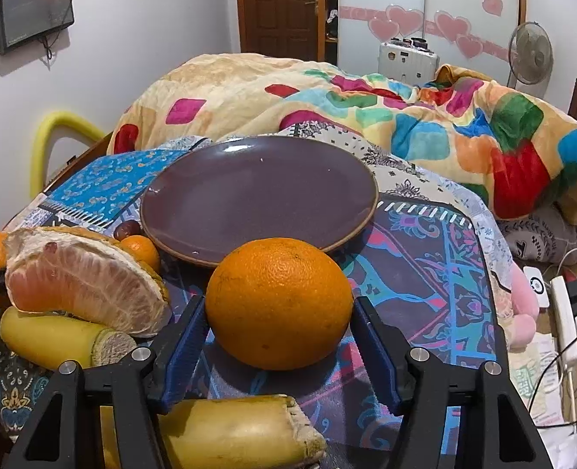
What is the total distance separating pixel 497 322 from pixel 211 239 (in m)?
0.207

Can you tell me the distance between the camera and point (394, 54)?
122.1 centimetres

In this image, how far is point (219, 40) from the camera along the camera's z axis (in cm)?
195.7

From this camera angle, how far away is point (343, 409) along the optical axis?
0.105 m

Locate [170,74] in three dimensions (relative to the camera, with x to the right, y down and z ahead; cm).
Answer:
(-34.1, -47.2, 63.0)

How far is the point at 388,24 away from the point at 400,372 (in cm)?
205.3

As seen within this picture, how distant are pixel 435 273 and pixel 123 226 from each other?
23.5 cm

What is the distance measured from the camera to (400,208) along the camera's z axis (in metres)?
0.213

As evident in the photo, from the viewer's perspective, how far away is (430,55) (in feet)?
3.696

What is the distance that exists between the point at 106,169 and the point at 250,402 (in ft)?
1.130

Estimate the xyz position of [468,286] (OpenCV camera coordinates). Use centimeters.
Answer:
(12.4, 3.5, 15.2)

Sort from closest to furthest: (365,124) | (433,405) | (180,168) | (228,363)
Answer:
(433,405), (228,363), (180,168), (365,124)

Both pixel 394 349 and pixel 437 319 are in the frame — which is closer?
pixel 394 349

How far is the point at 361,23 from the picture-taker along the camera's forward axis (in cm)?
138.0

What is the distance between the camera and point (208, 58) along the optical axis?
0.673 metres

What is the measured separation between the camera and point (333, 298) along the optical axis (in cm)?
9.6

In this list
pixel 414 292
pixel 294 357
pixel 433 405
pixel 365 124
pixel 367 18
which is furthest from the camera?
pixel 367 18

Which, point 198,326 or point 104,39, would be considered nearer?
point 198,326

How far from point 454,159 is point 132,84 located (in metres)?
1.663

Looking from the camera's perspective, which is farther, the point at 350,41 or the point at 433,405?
the point at 350,41

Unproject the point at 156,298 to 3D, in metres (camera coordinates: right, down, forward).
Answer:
(-0.069, 0.034, 0.126)

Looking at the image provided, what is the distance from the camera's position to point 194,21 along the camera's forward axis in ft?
5.029

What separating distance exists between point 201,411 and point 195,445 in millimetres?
15
